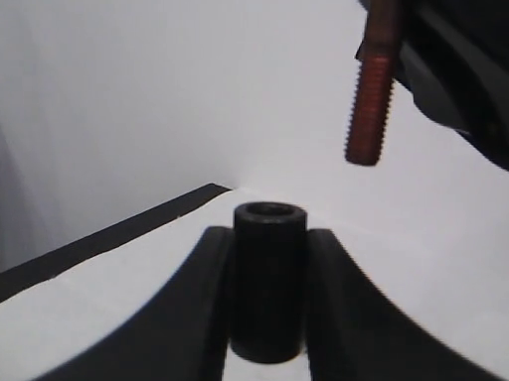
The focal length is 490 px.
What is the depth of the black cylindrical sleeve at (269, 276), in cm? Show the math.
True size ≈ 3.5 cm
Edge pixels: (267, 363), (271, 203)
Apparent size = sqrt((271 - 267)^2 + (363 - 203)^2) = 160 px
Depth = focal length * true size / apparent size = 490 * 3.5 / 160 = 10.7 cm
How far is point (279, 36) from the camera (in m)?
0.810
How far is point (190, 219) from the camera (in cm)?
78.7
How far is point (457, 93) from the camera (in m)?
0.142
